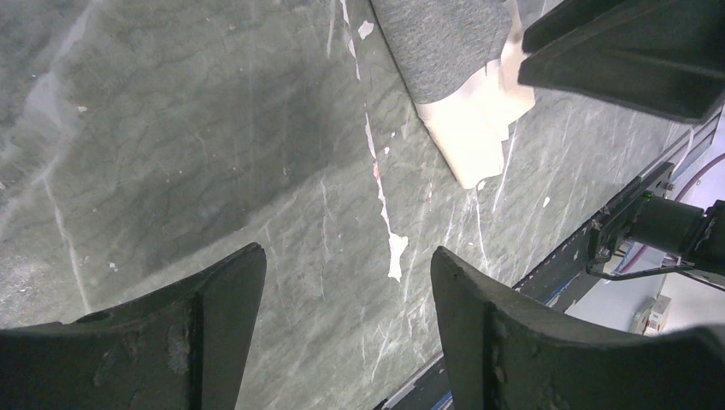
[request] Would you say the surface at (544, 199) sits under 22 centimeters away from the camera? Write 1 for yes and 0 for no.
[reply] 0
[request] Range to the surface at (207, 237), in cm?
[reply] 16 centimeters.
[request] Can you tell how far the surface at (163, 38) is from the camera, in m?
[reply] 0.12 meters.
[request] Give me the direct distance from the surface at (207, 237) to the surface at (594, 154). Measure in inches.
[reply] 14 inches.
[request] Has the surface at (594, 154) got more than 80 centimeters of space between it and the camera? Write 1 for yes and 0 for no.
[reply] 0
